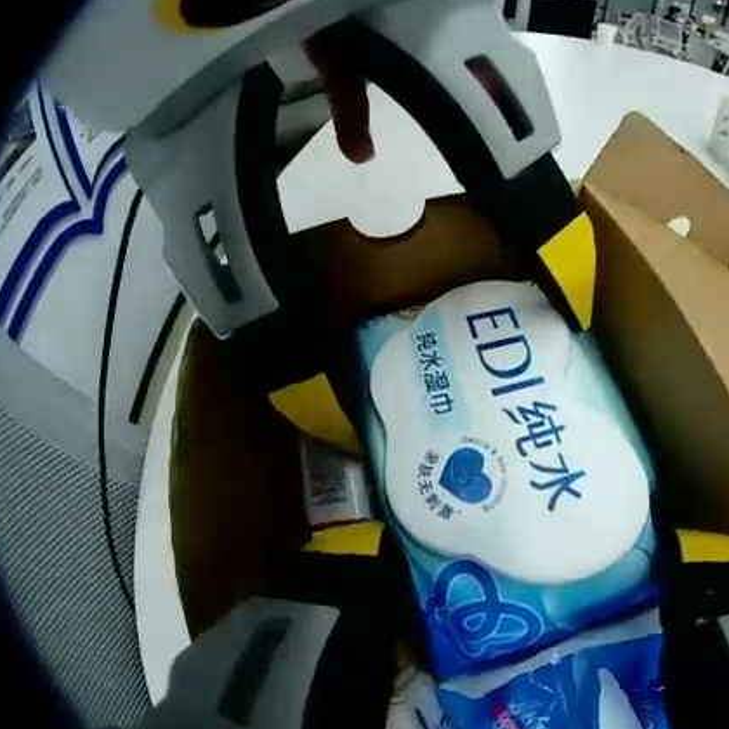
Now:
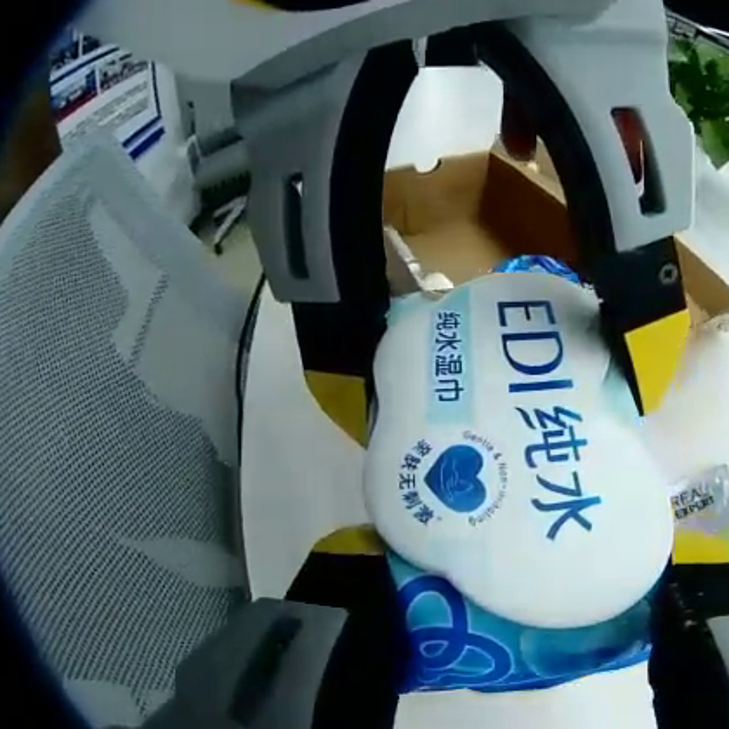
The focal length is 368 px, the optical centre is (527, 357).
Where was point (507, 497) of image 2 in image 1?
moved
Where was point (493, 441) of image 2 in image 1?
moved
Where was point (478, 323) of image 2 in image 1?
moved
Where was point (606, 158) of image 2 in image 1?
moved
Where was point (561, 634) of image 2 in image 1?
moved
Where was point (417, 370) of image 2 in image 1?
moved
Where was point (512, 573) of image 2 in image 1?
moved
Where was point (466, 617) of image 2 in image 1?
moved
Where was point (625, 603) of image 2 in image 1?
moved
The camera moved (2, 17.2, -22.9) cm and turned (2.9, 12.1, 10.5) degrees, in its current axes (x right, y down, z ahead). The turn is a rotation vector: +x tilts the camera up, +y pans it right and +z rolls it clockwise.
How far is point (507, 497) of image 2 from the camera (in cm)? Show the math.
Same point in image 1: it moved, so can't triangulate
Estimated depth ≈ 7.5 cm
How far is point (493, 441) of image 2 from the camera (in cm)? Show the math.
Same point in image 1: it moved, so can't triangulate
Estimated depth ≈ 8.3 cm
